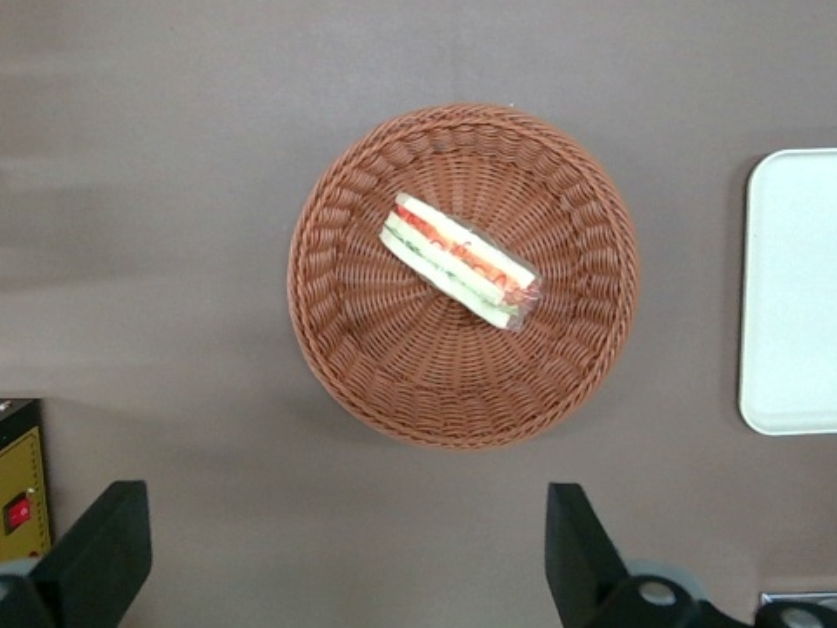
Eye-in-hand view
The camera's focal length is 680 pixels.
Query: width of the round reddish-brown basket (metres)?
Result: ~0.290 meters
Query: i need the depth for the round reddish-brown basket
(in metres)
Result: ~0.619 meters
